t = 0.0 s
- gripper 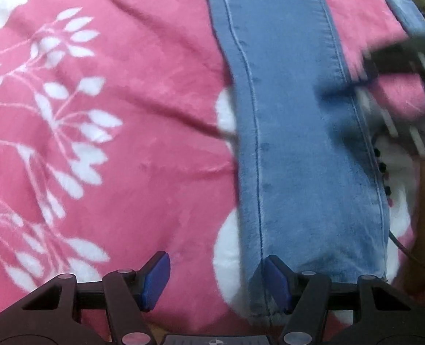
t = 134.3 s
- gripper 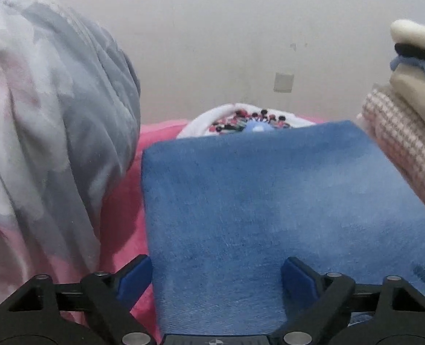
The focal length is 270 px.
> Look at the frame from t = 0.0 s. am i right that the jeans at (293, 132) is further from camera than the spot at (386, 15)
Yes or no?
No.
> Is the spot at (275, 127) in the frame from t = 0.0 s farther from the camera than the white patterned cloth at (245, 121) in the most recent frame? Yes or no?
No.
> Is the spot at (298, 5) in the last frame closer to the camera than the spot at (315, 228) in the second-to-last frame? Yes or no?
No.
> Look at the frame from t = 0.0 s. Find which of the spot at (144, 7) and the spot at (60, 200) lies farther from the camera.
The spot at (144, 7).
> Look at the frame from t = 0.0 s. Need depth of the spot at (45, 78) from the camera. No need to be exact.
119 mm.
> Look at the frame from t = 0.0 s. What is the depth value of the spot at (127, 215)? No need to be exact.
119 mm.
